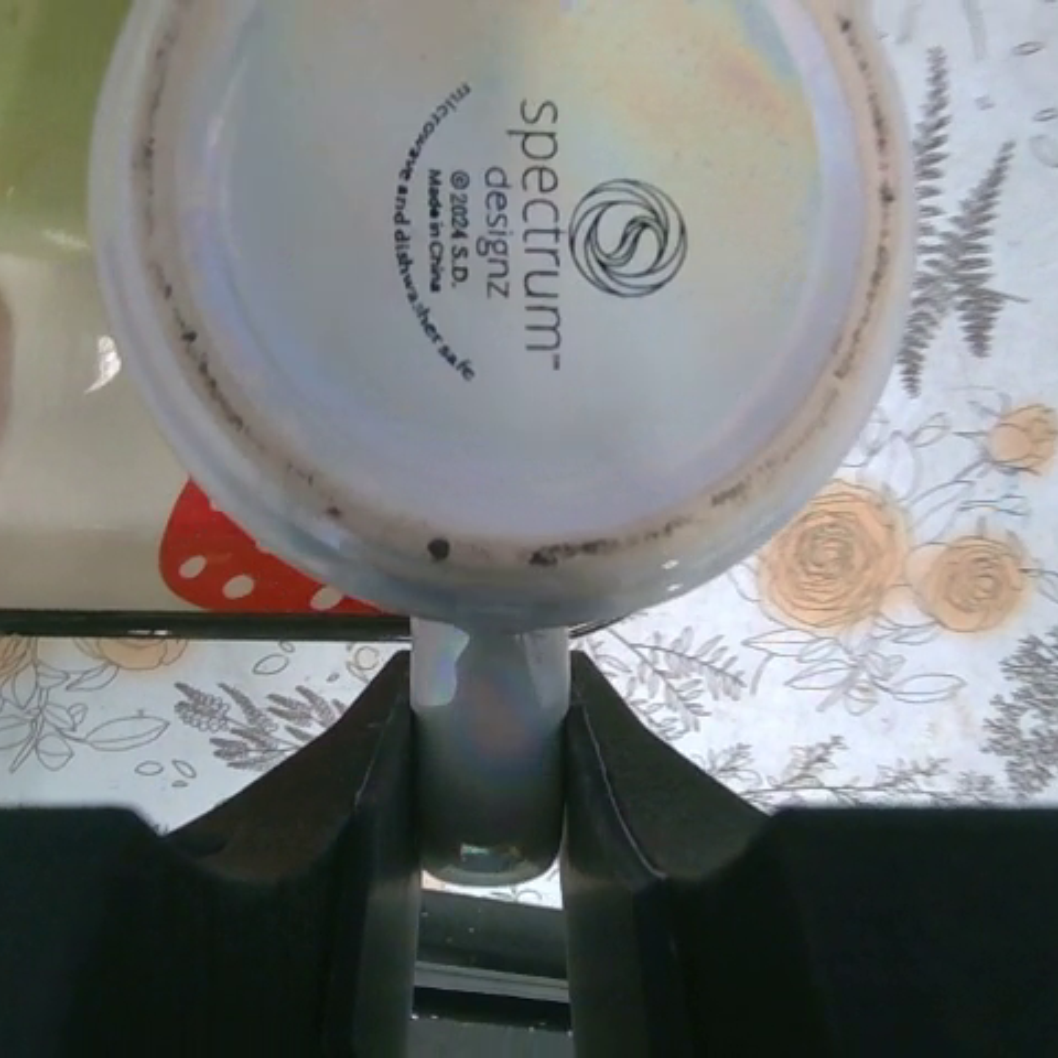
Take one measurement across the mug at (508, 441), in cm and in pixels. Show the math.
True size: about 6.6 cm
Edges: (170, 441), (849, 441)
Size in the image = 849 - 170 = 679 px
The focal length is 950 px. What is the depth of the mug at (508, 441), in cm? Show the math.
Depth = focal length * true size / size in the image = 950 * 6.6 / 679 = 9.2 cm
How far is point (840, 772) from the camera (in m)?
0.26
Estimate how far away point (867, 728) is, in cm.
25.7
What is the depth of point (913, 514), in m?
0.24
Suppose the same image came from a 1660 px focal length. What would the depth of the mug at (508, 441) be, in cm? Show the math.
Depth = focal length * true size / size in the image = 1660 * 6.6 / 679 = 16.1 cm
